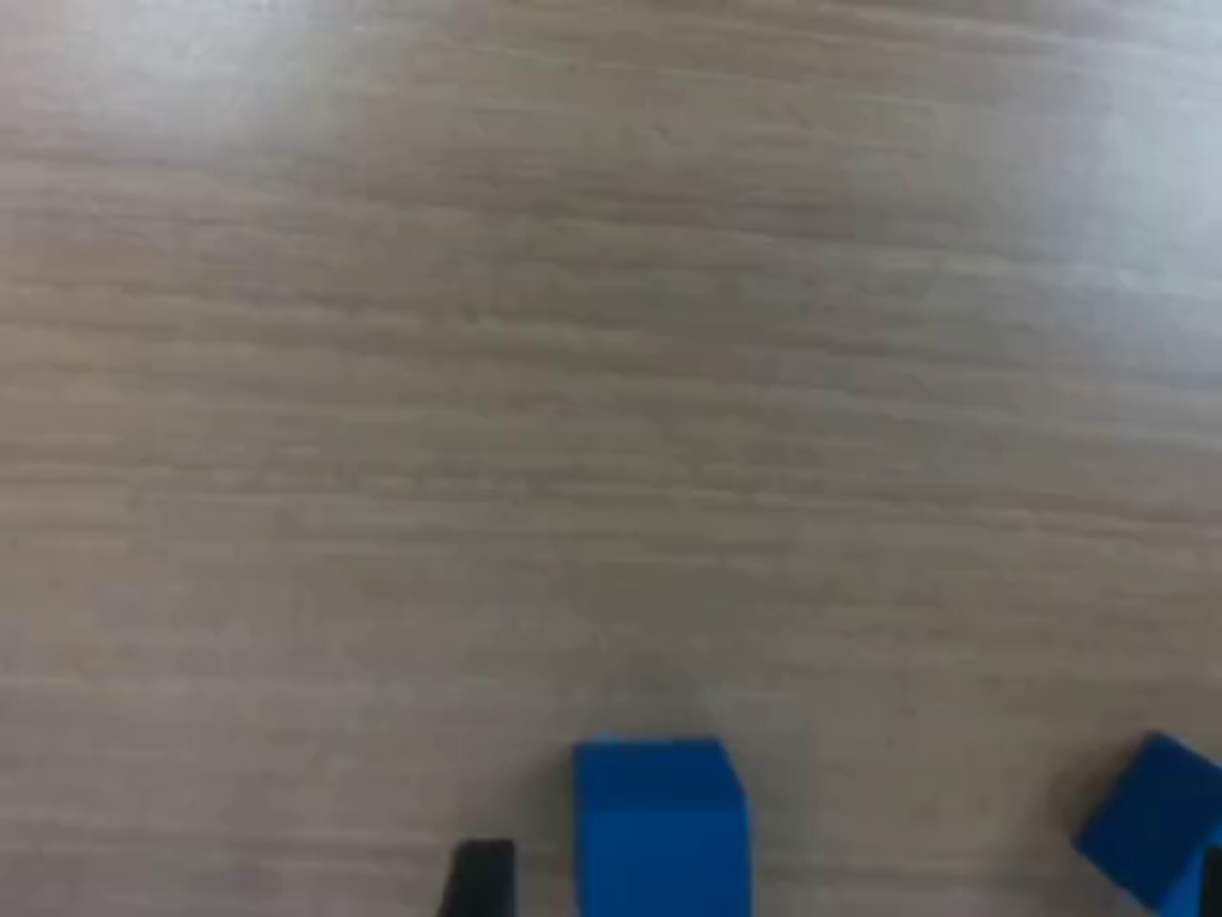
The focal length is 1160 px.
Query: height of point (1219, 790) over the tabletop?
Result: around 2.0 cm
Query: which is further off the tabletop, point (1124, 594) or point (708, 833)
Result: point (708, 833)
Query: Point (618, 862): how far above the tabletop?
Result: around 2.7 cm
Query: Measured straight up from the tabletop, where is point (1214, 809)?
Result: around 2.2 cm
